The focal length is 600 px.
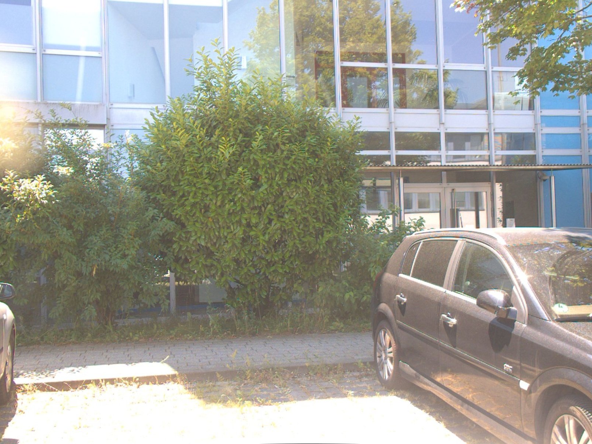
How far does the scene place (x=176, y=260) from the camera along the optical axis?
8278mm

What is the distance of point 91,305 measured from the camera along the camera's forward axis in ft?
26.9

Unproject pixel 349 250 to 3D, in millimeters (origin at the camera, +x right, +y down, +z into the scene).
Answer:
(855, 431, 9489)

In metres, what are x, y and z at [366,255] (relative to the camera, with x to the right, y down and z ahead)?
(1.03, 0.47, 8.71)

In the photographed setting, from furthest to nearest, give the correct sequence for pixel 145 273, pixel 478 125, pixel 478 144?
1. pixel 478 144
2. pixel 478 125
3. pixel 145 273

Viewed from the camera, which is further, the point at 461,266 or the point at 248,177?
the point at 248,177

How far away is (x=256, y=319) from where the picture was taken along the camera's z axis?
314 inches

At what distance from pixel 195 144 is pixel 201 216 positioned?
38.5 inches

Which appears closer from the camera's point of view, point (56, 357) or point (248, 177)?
point (56, 357)

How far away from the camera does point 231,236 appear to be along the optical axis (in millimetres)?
8146

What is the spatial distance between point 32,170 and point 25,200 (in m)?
1.27

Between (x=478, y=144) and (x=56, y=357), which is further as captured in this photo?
(x=478, y=144)

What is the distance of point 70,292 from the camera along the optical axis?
749cm

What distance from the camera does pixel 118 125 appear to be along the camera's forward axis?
468 inches

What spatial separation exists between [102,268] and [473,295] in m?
4.91

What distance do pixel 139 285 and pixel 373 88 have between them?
39.3 ft

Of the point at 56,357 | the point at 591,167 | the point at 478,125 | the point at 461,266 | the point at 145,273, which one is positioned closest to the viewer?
the point at 461,266

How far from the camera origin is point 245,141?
8273 mm

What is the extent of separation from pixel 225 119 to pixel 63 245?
264cm

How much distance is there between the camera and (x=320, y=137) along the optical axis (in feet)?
28.5

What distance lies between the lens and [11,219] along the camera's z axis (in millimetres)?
7024

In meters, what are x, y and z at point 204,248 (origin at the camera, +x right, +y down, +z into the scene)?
(-1.38, 0.38, 9.08)

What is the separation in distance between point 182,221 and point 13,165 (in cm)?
231
